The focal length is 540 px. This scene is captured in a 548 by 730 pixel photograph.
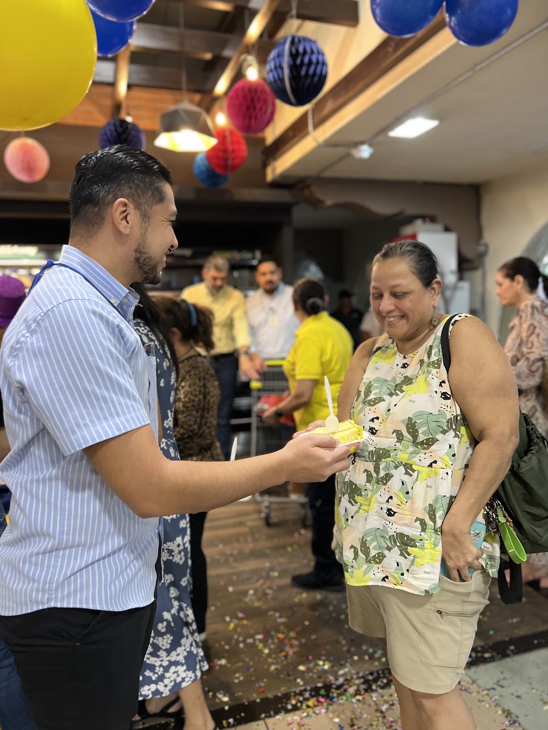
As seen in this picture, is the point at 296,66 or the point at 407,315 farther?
the point at 296,66

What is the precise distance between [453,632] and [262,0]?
11.6ft

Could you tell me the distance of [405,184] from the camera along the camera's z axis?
5.59 m

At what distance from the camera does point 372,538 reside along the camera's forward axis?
144 cm

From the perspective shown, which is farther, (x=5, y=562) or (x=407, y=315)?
(x=407, y=315)

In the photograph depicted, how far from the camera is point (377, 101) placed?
10.9ft

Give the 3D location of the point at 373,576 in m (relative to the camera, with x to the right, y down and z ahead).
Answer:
(0.27, 0.57, 1.43)

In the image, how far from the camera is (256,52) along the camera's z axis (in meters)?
3.73

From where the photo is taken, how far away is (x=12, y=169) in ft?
12.9

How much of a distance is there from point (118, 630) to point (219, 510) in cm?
333

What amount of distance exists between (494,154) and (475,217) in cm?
122

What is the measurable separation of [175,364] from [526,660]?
1.91 metres

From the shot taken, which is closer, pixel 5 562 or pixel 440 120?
pixel 5 562

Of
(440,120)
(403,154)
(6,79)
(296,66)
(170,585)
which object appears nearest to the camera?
(6,79)

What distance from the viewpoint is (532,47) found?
2.67 meters

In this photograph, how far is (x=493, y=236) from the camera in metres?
5.62

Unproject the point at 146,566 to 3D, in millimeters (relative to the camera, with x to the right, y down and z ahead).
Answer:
(-256, 405, 1074)

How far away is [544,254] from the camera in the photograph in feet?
16.3

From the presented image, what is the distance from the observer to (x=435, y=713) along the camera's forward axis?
1.37m

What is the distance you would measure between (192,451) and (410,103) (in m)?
2.61

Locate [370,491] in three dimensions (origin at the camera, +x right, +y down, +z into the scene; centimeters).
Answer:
(27, 35, 148)

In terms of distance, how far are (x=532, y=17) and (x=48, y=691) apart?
10.0 ft

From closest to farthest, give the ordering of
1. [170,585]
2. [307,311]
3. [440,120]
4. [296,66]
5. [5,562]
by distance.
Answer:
[5,562] < [170,585] < [296,66] < [307,311] < [440,120]
